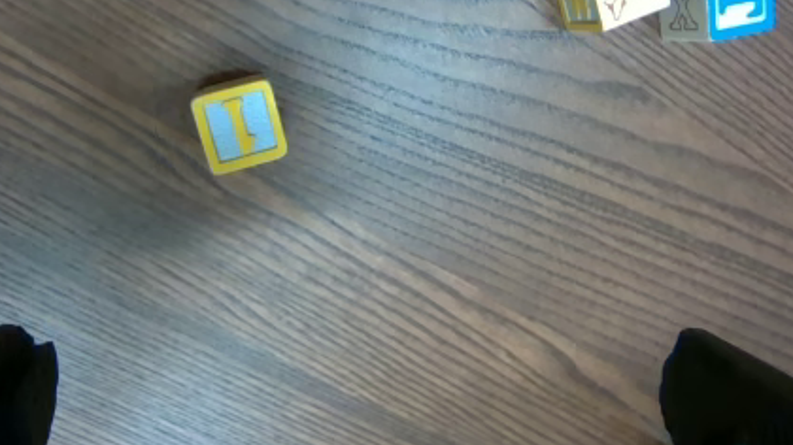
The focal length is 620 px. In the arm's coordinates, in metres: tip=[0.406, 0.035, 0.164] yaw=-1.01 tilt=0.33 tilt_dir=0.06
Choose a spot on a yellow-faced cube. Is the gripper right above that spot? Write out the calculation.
Yellow-faced cube: at (235, 114)
Spot straight below the gripper: (270, 160)
Gap right in the image ~ -0.013 m
Gap up in the image ~ 0.024 m
Image right, in the arm's axes = (cos(yaw), sin(yaw)) = (cos(-1.01), sin(-1.01)) = (0.532, -0.847)
Image up, in the arm's axes = (-sin(yaw), cos(yaw)) = (0.847, 0.532)
Move = gap right * image right + gap up * image up = -0.013 * (0.532, -0.847) + 0.024 * (0.847, 0.532) = (0.013, 0.024) m
New position = tip + move = (0.406, 0.035) + (0.013, 0.024) = (0.419, 0.059) m
Distance to move = sqrt(0.013**2 + 0.024**2) = 0.027 m
Lined up (within 0.02 m)? 0.027 >= 0.02, so no
